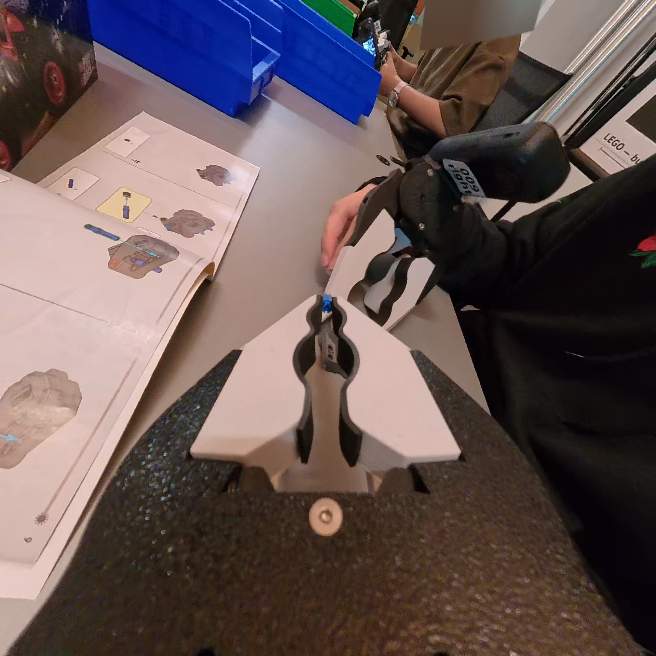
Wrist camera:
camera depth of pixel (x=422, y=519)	0.050 metres.
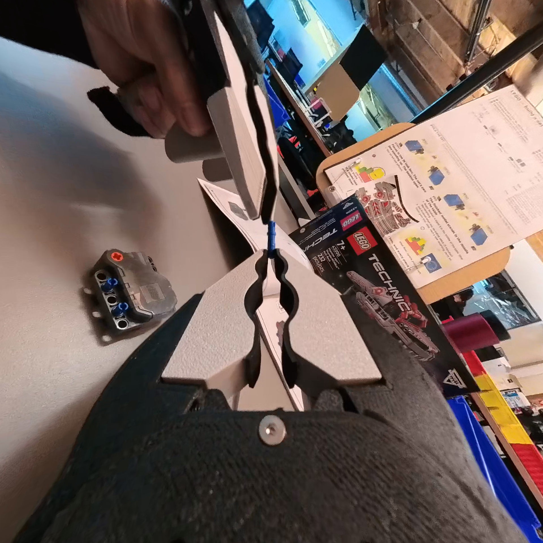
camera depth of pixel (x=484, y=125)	0.448 metres.
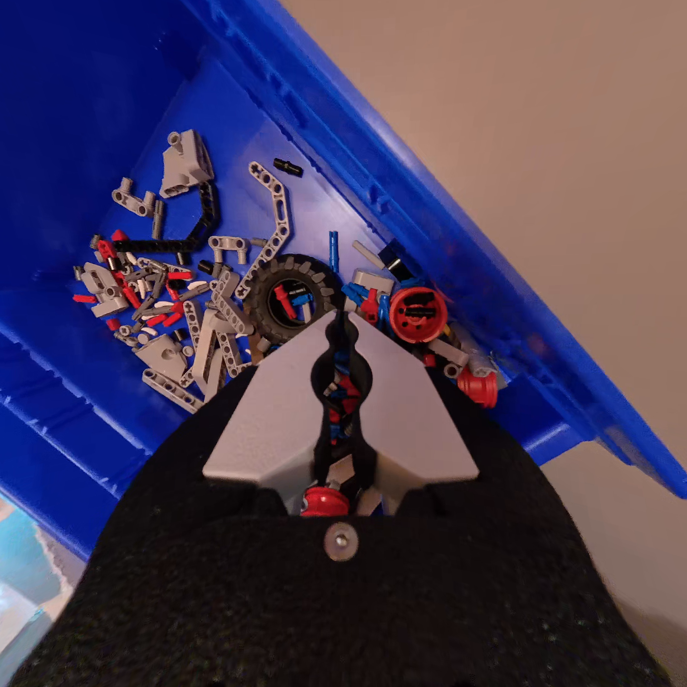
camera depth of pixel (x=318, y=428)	0.075 metres.
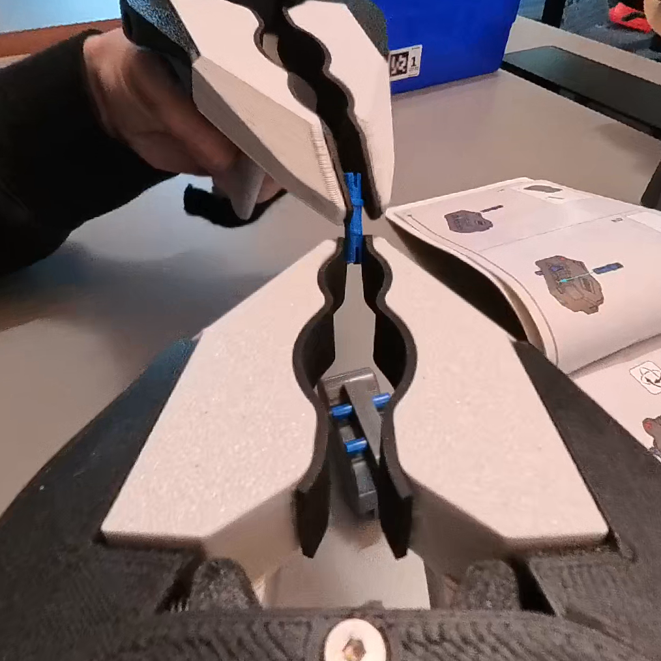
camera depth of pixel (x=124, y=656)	0.053 metres.
